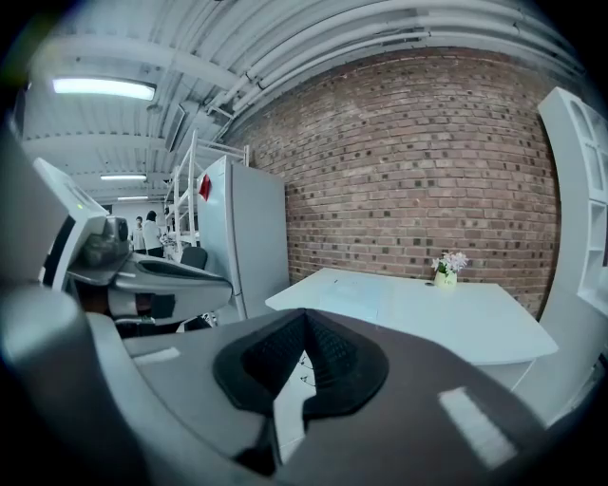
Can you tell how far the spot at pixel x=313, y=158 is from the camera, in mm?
It's roughly 1045 mm from the lens.
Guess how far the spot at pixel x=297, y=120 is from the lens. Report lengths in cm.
The camera is 107.4 cm from the spot at pixel x=297, y=120.
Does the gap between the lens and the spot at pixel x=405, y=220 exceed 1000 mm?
no
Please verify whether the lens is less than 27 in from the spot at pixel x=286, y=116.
no
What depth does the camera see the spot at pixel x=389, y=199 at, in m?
Around 0.799 m.
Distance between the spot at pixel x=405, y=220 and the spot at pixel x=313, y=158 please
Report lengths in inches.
Looks like 31.4 in.
